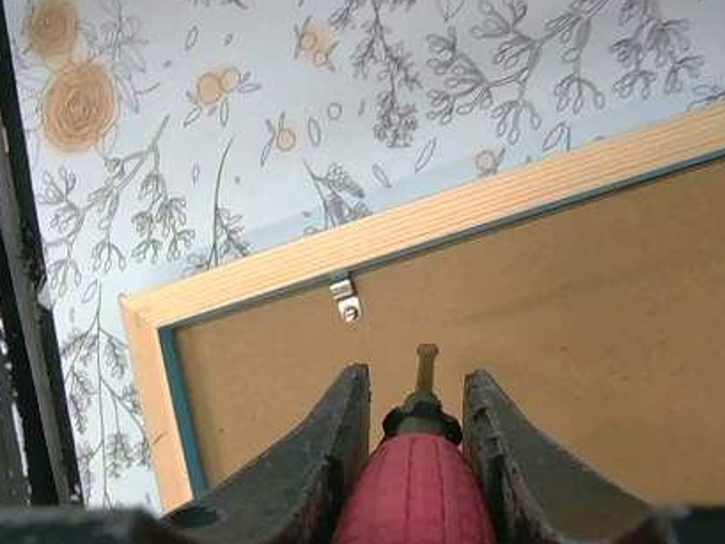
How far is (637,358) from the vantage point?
0.219m

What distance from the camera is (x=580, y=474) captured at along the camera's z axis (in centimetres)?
8.7

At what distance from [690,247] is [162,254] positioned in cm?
20.5

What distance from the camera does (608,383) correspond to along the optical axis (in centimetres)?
22.1

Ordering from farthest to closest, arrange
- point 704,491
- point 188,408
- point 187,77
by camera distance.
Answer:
point 187,77 > point 188,408 > point 704,491

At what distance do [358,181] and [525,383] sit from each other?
9.9 cm

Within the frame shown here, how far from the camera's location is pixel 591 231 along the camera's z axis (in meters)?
0.228

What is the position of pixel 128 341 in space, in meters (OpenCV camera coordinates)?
(-0.089, 0.027, 0.275)

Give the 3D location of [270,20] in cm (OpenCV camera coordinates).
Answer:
(-3.7, -10.2, 28.9)

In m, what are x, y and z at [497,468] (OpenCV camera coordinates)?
(0.019, 0.027, 0.094)

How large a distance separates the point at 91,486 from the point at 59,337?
65mm

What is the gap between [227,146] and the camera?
290 mm

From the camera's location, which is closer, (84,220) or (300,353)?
(300,353)

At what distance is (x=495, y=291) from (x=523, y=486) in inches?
6.21

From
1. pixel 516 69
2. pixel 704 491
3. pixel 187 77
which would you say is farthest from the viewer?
pixel 187 77

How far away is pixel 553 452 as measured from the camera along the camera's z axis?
0.094 metres

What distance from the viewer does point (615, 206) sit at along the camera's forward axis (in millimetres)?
225

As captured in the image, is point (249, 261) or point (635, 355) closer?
point (635, 355)

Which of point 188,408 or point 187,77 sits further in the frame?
point 187,77

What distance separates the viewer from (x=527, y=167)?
22.8 centimetres

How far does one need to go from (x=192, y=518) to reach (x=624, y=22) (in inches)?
9.03

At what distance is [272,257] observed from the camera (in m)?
0.257

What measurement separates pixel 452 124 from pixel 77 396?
0.636 feet
